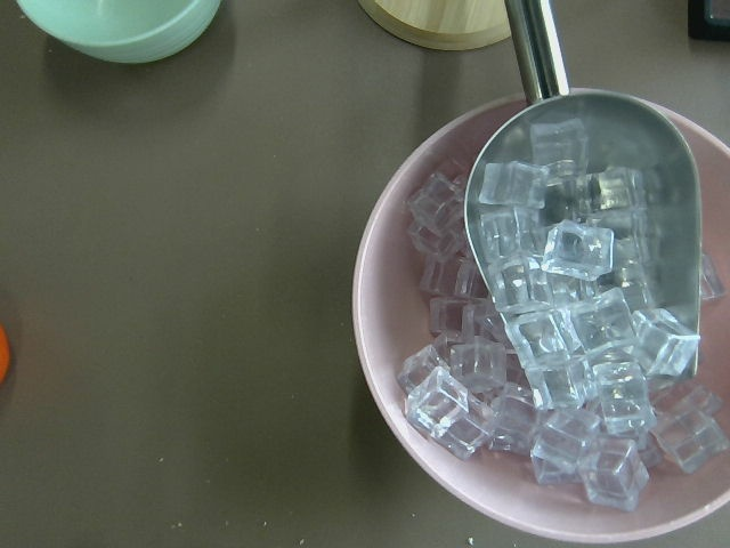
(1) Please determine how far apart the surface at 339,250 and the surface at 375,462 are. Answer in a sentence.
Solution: My estimate is 5.2 inches.
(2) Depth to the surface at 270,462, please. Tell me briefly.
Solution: 12.6 inches.
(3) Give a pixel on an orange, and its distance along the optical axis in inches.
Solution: 3,348, 12.7 inches
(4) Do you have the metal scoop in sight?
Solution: Yes
